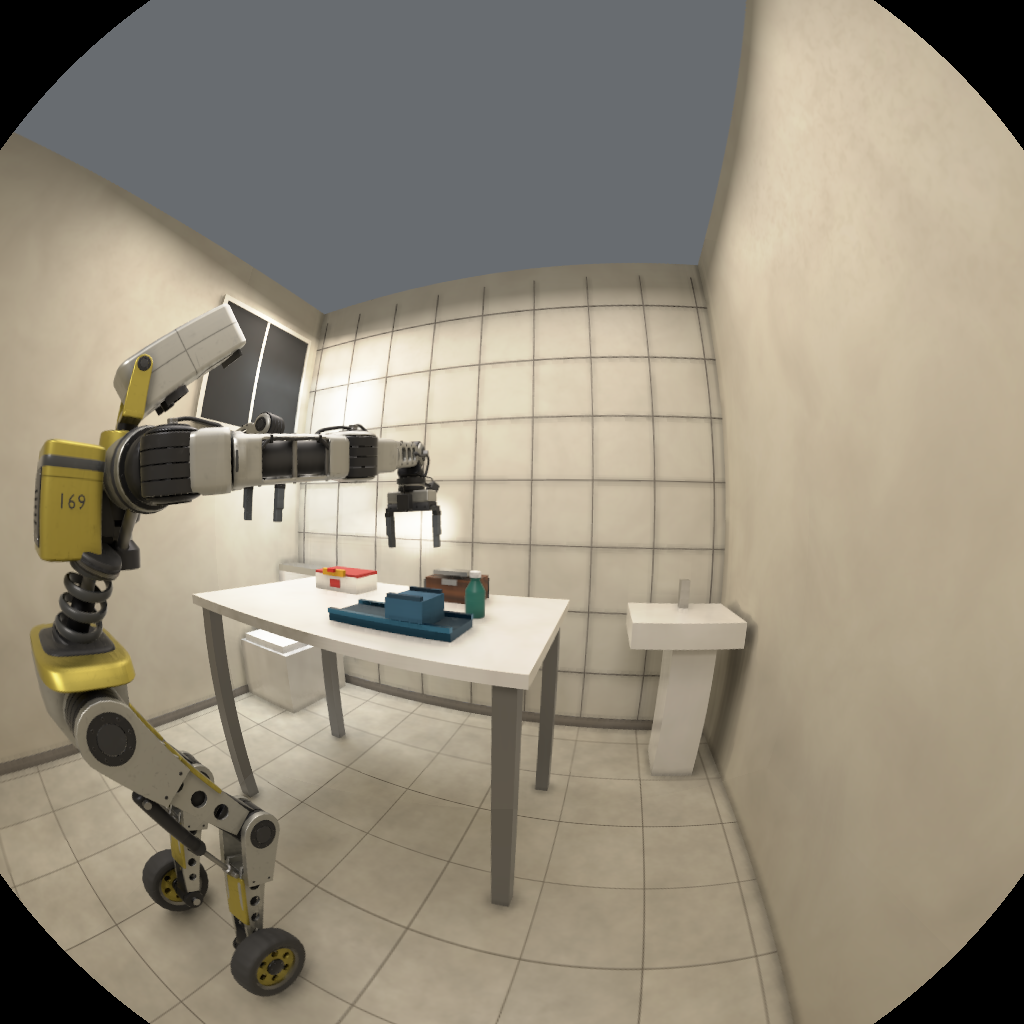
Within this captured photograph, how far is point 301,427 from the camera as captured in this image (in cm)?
222.3

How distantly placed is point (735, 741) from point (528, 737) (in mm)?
981

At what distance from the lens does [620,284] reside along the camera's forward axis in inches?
69.62

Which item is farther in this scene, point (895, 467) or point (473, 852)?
point (473, 852)

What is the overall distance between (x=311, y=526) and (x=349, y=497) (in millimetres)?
373

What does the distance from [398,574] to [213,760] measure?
4.611 ft

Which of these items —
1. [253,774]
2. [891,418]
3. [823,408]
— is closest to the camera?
[891,418]

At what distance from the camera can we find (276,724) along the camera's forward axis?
1.445 m

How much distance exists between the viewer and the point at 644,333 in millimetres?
1734

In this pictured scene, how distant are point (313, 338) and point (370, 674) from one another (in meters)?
2.291

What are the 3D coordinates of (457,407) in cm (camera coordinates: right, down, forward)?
(-29.4, -56.4, 197.4)

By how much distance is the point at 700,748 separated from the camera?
4.608ft

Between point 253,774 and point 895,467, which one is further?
point 253,774

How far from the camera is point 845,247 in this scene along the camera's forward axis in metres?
0.446

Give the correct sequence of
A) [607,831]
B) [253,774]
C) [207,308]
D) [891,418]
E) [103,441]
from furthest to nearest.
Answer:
1. [207,308]
2. [253,774]
3. [607,831]
4. [891,418]
5. [103,441]

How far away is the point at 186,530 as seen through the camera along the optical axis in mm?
1403

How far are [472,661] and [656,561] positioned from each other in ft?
4.165

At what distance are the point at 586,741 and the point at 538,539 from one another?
1.046 meters

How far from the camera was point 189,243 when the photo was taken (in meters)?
1.090

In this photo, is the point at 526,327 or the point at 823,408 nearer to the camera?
the point at 823,408

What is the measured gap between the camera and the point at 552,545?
1.816 metres

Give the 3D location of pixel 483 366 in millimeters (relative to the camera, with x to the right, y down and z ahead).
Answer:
(-155, -790, 1946)

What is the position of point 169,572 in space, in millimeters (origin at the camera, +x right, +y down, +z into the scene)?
(-1668, 295, 1289)
